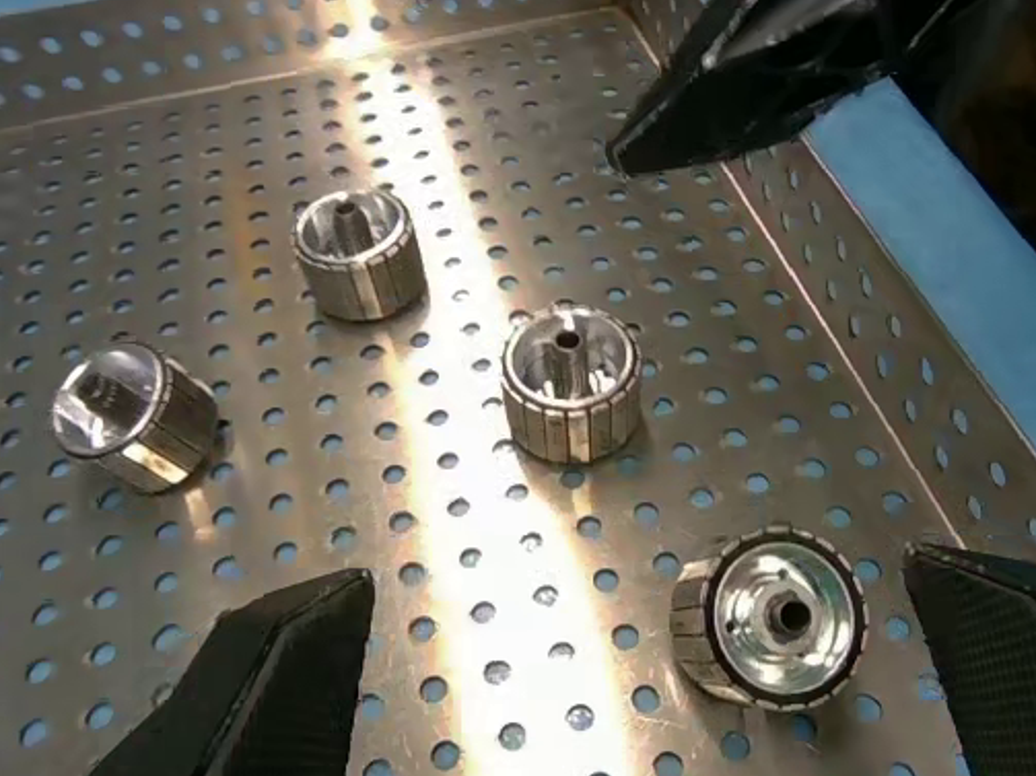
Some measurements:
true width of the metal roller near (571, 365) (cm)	3.3
